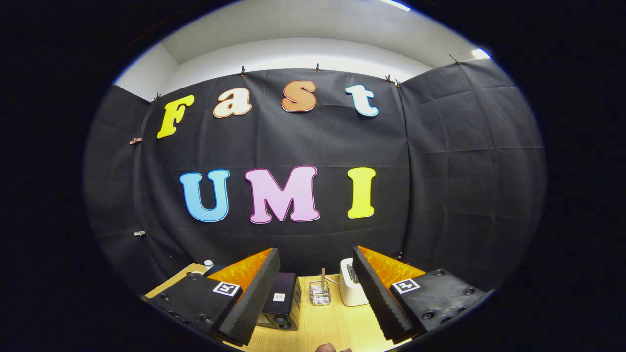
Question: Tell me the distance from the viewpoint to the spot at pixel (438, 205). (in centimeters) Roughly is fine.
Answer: 72 centimeters

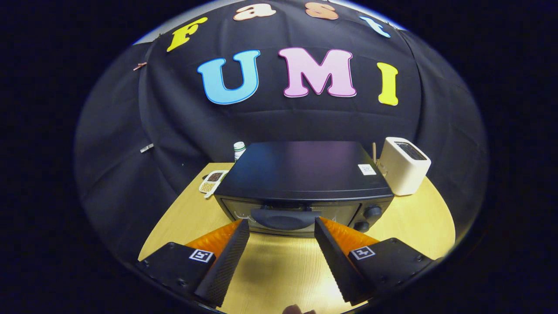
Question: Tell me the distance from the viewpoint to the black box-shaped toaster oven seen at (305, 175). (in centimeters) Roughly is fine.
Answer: 26 centimeters

